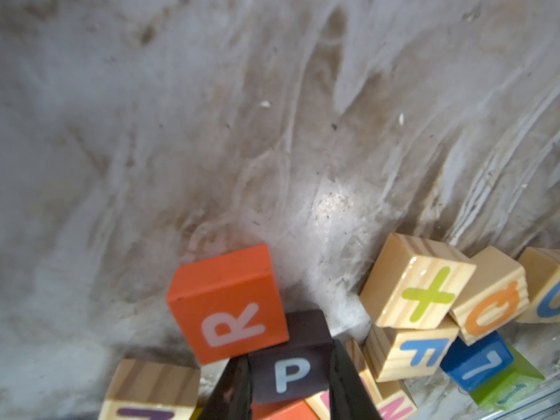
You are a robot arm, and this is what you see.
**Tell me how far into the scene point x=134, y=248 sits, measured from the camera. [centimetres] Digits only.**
7.3

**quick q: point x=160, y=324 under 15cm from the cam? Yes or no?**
yes

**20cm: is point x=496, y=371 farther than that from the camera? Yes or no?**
no

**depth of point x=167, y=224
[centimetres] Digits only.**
7.2

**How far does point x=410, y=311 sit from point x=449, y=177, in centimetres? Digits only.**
4.7

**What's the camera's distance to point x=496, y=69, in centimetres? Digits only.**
6.7

